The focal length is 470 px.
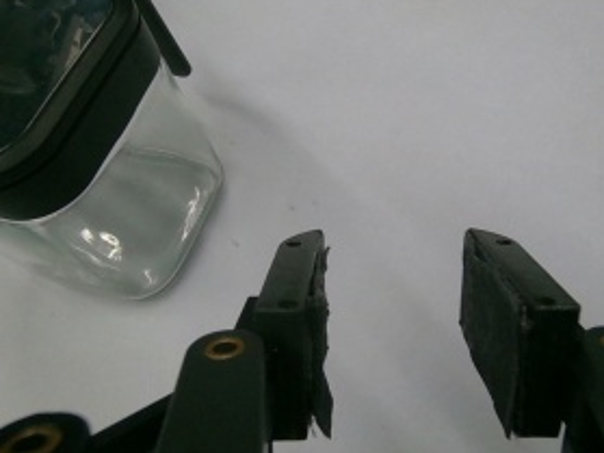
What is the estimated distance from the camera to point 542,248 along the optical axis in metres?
0.17

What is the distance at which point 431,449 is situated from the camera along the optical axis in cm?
14.7

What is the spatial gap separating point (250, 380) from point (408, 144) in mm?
164

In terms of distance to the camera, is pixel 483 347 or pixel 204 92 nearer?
pixel 483 347

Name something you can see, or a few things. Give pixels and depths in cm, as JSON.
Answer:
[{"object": "jar", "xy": [59, 139], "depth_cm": 13.0}]

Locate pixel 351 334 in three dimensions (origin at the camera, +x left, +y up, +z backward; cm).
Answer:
(-1.8, -4.0, -17.0)

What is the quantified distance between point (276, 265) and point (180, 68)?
0.14m

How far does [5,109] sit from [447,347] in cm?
15.1

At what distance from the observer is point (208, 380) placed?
6.4cm

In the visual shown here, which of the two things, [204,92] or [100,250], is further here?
[204,92]

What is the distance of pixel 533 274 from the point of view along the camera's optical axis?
0.08 metres

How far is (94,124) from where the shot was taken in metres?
0.14

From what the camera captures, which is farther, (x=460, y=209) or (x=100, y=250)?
(x=100, y=250)

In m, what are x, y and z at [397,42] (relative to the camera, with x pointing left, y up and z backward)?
(-0.049, 0.094, -0.238)

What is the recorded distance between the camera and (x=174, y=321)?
18.6 centimetres

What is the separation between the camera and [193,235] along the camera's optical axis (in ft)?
0.67

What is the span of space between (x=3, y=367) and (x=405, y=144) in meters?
0.18

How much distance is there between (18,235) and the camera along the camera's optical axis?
217 mm
